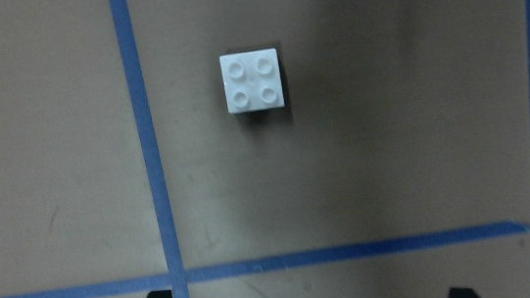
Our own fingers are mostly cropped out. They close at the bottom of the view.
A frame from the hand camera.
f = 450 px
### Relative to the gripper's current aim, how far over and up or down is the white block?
27 millimeters to the left, 75 millimeters up

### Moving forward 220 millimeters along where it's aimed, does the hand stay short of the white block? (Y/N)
N

